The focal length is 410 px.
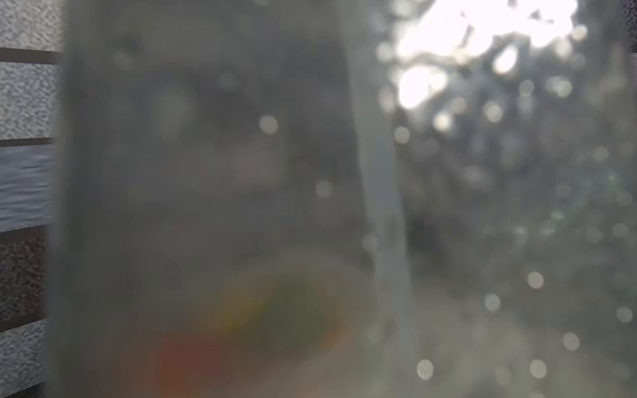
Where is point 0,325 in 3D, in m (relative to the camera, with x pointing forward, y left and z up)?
(0.549, 0.336, -0.132)

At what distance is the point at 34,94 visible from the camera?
0.530 m

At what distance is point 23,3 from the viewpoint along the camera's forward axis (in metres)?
0.510

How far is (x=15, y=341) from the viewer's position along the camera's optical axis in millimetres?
558

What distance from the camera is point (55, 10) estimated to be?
0.527 metres

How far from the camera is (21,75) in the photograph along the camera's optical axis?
1.705 ft

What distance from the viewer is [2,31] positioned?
505 millimetres

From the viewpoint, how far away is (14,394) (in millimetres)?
568

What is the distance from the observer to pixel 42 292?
0.566 meters

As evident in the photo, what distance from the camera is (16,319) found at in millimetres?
556
